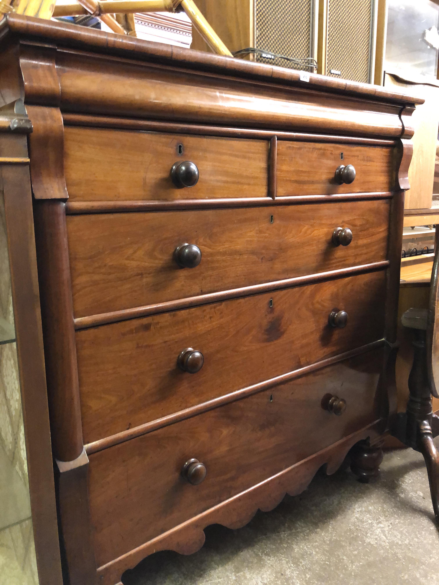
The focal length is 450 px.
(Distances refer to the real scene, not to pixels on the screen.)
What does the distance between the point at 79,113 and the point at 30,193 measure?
0.17 m

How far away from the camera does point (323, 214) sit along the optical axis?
1.21 m

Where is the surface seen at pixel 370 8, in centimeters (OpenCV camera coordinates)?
(52, -98, 155)

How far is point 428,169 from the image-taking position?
193 centimetres

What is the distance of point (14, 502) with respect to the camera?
822 mm

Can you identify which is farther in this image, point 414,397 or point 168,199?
point 414,397

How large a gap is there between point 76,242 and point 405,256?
6.02 ft

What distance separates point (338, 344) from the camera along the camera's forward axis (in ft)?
4.37

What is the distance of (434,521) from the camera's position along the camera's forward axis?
1.42 metres

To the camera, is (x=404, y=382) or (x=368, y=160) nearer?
(x=368, y=160)

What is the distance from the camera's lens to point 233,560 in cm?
127

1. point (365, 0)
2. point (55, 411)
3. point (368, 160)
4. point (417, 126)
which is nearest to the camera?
point (55, 411)

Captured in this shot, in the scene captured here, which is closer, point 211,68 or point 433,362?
point 211,68

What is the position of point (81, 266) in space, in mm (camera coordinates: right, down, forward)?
(-247, -46, 807)

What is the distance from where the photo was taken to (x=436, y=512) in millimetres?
1416

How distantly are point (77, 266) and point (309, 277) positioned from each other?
63cm

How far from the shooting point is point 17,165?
70 cm

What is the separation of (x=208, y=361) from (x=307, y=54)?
1.00 metres

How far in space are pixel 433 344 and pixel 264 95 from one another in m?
0.88

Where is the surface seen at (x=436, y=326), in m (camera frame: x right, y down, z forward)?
(0.64, 0.10, 1.33)

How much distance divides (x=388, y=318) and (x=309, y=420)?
448 mm

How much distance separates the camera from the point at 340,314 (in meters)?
1.27

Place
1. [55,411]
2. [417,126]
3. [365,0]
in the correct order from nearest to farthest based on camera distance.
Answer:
[55,411] → [365,0] → [417,126]
